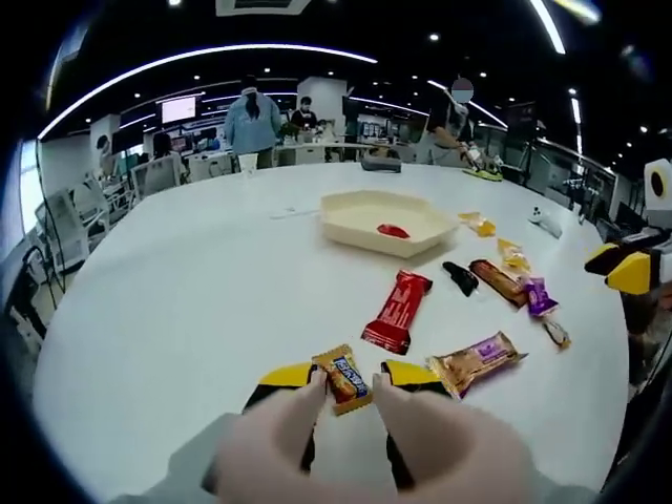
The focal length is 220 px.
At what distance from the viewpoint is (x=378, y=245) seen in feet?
0.834

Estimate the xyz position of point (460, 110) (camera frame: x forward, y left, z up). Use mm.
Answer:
(1098, -783, 1003)

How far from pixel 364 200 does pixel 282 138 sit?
2.843 meters

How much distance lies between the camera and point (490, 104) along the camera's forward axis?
3471 millimetres

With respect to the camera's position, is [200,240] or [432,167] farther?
[432,167]

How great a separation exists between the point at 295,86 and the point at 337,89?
111.1 cm

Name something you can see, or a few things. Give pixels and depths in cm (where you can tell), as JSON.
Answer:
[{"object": "white table", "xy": [188, 273], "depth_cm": 22.0}, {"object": "beige container", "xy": [381, 219]}, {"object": "orange snack packet", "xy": [341, 377], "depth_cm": 12.2}]

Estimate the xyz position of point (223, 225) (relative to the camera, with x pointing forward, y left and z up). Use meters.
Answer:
(0.338, 0.208, 0.059)

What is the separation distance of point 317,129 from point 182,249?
402.6 cm

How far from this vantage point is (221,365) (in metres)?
0.131

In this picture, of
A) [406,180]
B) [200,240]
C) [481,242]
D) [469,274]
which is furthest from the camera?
[406,180]

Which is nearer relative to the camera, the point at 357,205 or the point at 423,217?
the point at 423,217

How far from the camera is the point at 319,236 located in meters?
0.309

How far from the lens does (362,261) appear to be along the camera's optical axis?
0.257 metres

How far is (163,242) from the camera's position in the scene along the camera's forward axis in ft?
0.938

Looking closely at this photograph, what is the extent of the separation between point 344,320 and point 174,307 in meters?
0.172

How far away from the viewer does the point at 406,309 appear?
0.173 m

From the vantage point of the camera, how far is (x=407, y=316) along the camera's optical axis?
167 mm
